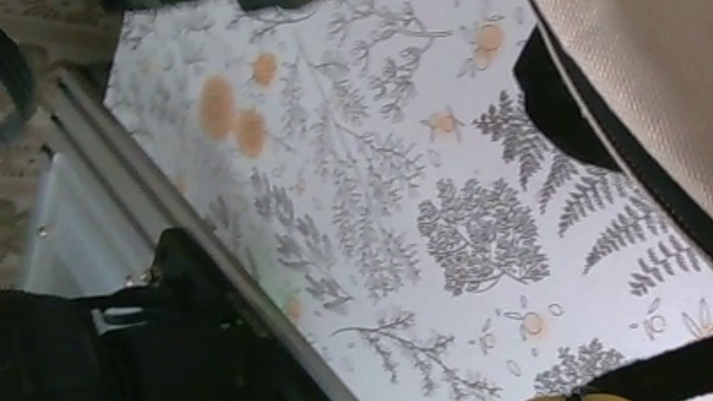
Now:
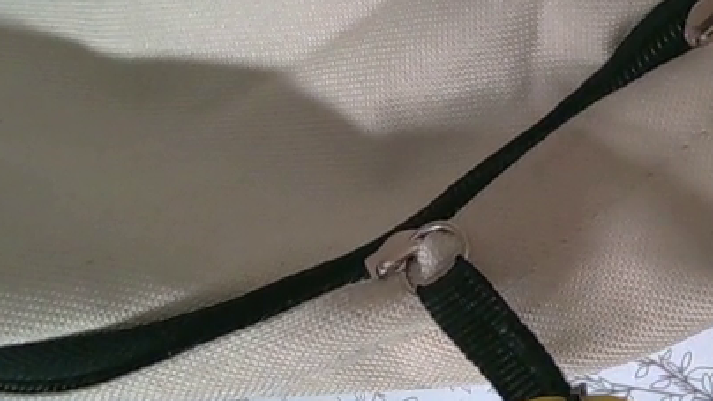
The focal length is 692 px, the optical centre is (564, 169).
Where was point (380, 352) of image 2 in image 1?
out of view
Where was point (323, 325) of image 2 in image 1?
out of view
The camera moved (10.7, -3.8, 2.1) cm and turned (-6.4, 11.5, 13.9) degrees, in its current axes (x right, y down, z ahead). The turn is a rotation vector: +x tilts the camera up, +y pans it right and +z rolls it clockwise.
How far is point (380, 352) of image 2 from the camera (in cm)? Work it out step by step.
Match in image 1: out of view, so can't triangulate
Estimated depth ≈ 10.7 cm
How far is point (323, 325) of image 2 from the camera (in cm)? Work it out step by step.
Match in image 1: out of view, so can't triangulate
Estimated depth ≈ 10.2 cm
